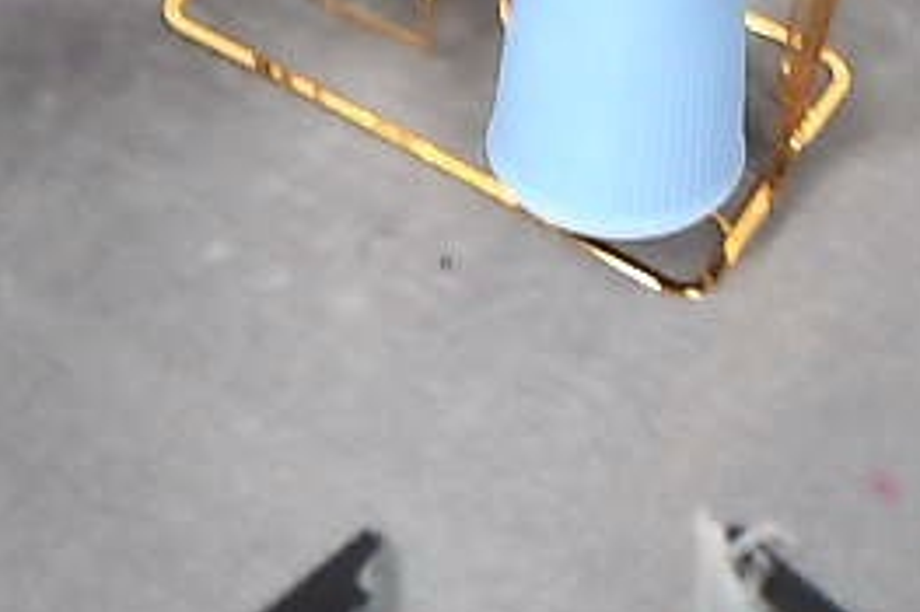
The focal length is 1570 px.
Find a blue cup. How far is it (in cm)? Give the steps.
Position in the image: (613, 138)
Endpoints: (511, 20), (741, 24)
Span in the image = sqrt((741 - 511)**2 + (24 - 20)**2) = 230 px
Real span ~ 6.5 cm
Distance from the camera = focal length * real span / span in the image = 1570 * 6.5 / 230 = 44.4 cm
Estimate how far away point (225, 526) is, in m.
0.459
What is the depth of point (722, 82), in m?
0.451
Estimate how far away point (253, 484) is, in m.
0.467
